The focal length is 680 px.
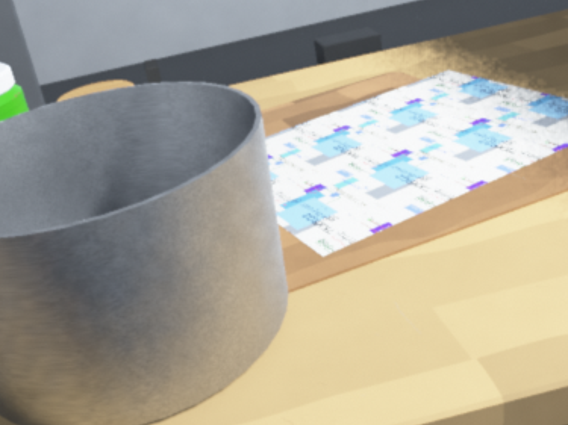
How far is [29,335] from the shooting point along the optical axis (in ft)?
1.008

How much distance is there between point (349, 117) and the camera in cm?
65.5

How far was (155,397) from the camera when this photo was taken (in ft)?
1.091

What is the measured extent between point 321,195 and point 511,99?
0.227 meters

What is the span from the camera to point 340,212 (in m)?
0.495

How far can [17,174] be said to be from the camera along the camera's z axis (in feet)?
1.457

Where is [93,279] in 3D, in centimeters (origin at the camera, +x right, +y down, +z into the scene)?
(-8.3, 2.9, 29.4)

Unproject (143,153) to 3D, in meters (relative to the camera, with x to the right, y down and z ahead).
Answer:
(-0.099, -0.041, 0.474)

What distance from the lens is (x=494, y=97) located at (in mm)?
641

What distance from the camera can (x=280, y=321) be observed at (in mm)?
390

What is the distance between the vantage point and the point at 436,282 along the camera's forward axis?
0.410m

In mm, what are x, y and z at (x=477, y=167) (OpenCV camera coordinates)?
(144, -34, 524)

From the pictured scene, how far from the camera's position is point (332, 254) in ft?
1.468
